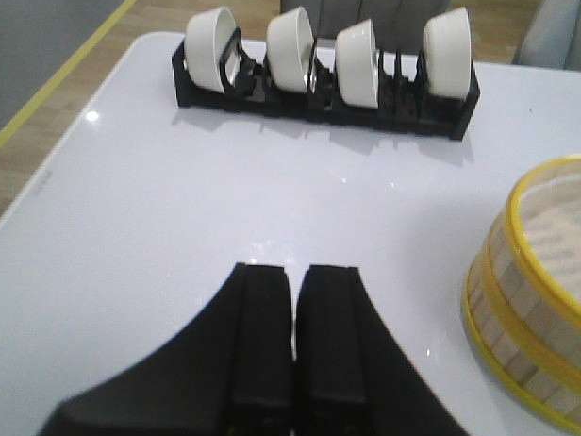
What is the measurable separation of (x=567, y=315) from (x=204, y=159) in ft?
1.392

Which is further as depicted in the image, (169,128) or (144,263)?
(169,128)

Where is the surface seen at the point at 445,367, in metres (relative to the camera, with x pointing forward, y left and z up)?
(0.416, -0.137, -0.131)

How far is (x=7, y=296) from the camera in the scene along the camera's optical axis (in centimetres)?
44.6

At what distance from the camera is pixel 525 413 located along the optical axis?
0.390 m

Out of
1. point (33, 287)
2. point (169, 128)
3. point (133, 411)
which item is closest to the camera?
point (133, 411)

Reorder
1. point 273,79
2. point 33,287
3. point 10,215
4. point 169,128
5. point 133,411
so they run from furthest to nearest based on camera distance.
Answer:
1. point 273,79
2. point 169,128
3. point 10,215
4. point 33,287
5. point 133,411

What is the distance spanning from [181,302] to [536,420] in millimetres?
322

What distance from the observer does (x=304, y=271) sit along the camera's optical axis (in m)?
0.477

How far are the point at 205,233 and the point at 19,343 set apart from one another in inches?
7.61

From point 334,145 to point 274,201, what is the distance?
0.131 meters

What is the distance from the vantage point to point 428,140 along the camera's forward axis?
632 mm

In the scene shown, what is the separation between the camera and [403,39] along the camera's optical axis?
1317 millimetres

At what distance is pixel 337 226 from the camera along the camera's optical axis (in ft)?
1.712

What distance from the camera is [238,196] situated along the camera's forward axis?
54.5 cm

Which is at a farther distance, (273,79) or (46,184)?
(273,79)

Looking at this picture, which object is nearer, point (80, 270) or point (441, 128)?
point (80, 270)

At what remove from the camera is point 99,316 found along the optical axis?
43.6 cm

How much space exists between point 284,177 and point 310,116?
12.1 cm

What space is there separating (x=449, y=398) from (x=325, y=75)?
18.40 inches

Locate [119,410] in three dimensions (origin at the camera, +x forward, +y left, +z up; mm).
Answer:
(66, 24, -27)

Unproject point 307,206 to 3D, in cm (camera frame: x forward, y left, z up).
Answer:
(54.0, -1.9, 1.4)

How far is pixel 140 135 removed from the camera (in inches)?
23.97
